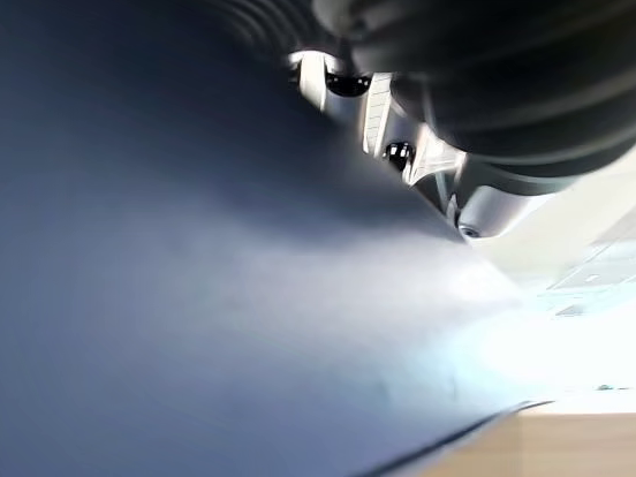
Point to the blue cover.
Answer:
[167, 305]

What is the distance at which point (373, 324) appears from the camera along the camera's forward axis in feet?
0.304

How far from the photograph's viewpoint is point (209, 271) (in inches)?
2.65

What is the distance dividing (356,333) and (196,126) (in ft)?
0.190

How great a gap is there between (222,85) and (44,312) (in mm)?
53

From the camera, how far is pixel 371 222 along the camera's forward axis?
0.330ft

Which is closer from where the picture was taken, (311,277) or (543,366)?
(311,277)

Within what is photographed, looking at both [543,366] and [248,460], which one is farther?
[543,366]

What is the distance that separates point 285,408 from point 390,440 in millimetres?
32

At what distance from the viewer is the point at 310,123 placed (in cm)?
9.2

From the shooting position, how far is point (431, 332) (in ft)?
0.352

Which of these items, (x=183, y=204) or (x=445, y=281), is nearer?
(x=183, y=204)

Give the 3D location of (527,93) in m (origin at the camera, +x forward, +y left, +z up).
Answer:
(0.051, -0.028, 0.019)

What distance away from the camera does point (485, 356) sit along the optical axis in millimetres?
123

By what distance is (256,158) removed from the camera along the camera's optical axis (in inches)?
3.13

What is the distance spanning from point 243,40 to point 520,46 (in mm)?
55

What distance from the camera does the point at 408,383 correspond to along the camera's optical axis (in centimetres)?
9.5

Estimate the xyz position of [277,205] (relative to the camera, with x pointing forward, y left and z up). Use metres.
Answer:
(0.080, 0.009, 0.007)
